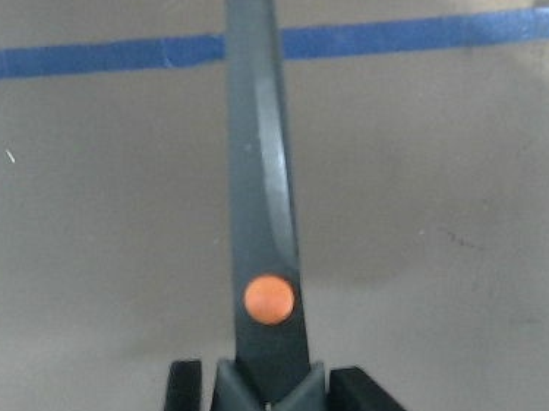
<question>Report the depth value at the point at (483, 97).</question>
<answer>It's 9 inches away.</answer>
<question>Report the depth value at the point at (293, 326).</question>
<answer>It's 5 inches away.</answer>
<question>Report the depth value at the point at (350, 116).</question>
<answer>It's 9 inches away.</answer>
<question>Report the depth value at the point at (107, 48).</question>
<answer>It's 9 inches away.</answer>
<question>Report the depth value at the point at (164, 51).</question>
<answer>It's 9 inches away.</answer>
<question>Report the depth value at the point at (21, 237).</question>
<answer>It's 9 inches away.</answer>
